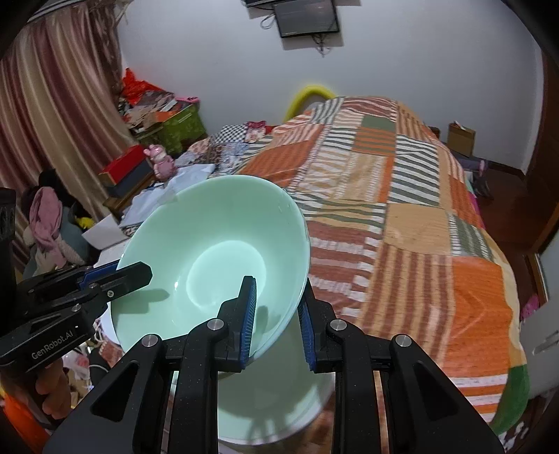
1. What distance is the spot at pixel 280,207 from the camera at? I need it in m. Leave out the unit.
0.133
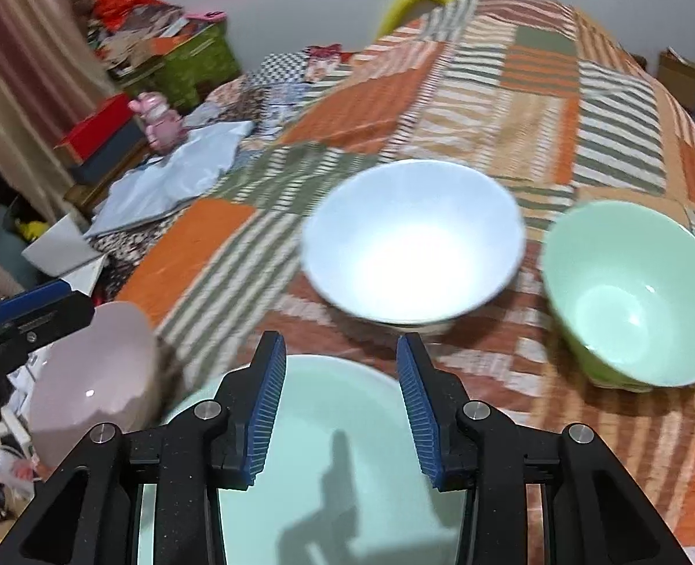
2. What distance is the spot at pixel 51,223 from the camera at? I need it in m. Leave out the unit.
1.164
